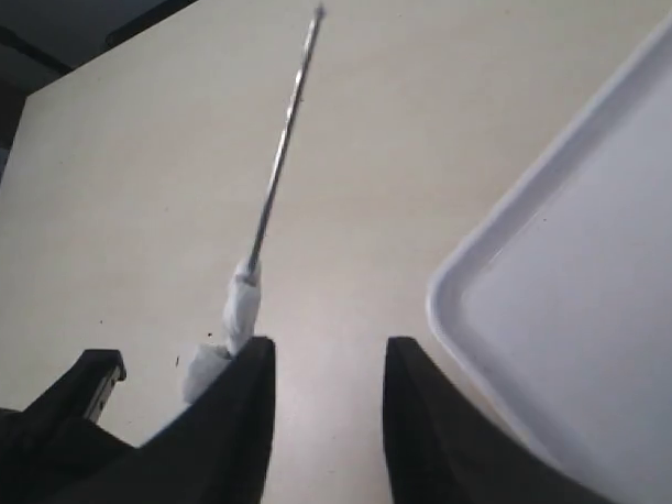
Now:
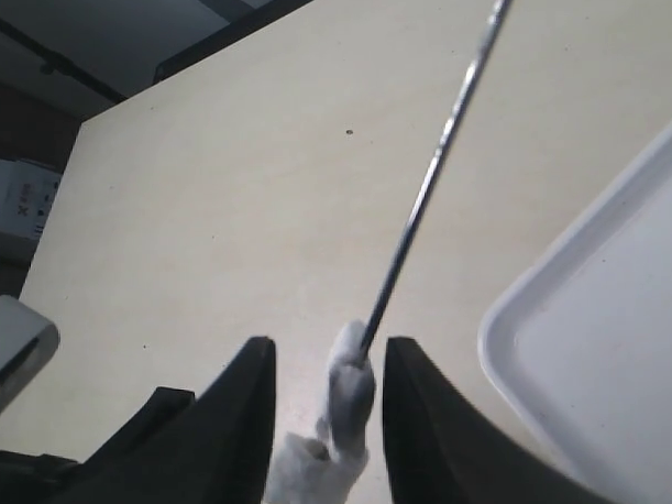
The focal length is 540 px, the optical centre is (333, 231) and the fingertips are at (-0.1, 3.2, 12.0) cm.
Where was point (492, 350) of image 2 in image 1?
[439, 309]
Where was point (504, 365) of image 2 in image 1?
[451, 323]
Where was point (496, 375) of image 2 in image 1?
[444, 333]
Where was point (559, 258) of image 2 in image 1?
[502, 218]
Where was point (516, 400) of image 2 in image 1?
[463, 356]
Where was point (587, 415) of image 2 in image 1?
[529, 367]
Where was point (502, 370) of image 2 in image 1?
[449, 327]
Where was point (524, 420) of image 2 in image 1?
[471, 376]
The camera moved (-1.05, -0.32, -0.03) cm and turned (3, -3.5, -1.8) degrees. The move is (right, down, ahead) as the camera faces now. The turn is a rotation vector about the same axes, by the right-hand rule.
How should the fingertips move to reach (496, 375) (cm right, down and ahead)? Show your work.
Same point in image 1: (444, 333)
Lens distortion: small
Without the rotation = (444, 333) rotated by (-3, 3.5, 1.8) degrees = (477, 368)
Shift in x = 477 - 496 = -19 px
Pixels from centre = 477 - 333 = 144 px
Depth = (focal length · move right - pixels from centre · move ahead) / shift = (540 · (-1.05) - 144 · (-0.03)) / (-19) = (-567 - (-4.32)) / (-19) = -562.68 / (-19) = 29.6 cm
Right of the camera = (x - centre x) · depth / focal length = (496 - 333) · 29.6 / 540 = 8.9 cm
Down from the camera = (y - centre y) · depth / focal length = (375 - 231) · 29.6 / 540 = 7.9 cm
From the fingertips = (right, down, depth) - fingertips = (8.9, 7.9, 29.6) - (-0.1, 3.2, 12.0) = (9.0, 4.7, 17.6) cm
Between the fingers? no
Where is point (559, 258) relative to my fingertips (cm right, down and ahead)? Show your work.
Same point in image 1: (502, 218)
Lens distortion: small
Without the rotation = (502, 218) rotated by (-3, 3.5, 1.8) degrees = (539, 252)
Shift in x = 539 - 559 = -20 px
Pixels from centre = 539 - 333 = 206 px
Depth = (focal length · move right - pixels from centre · move ahead) / shift = (540 · (-1.05) - 206 · (-0.03)) / (-20) = (-567 - (-6.18)) / (-20) = -560.82 / (-20) = 28.0 cm
Right of the camera ≈ 11.6 cm
Down from the camera ≈ 1.4 cm
From the fingertips = (right, down, depth) - fingertips = (11.6, 1.4, 28.0) - (-0.1, 3.2, 12.0) = (11.7, -1.8, 16.0) cm
Between the fingers? no
